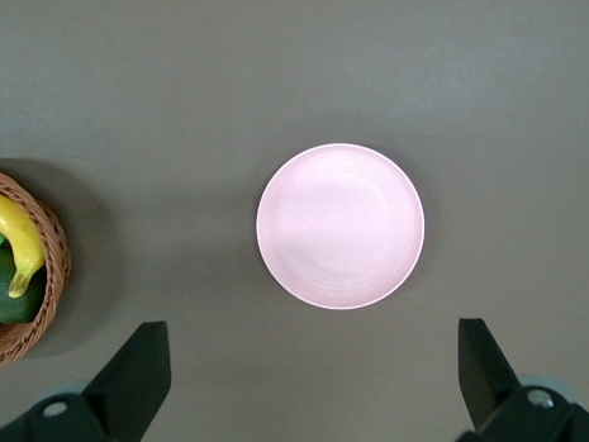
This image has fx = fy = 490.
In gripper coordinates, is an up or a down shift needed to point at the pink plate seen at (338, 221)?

Down

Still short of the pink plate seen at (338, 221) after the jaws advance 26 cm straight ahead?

Yes

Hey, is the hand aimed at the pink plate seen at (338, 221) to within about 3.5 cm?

No

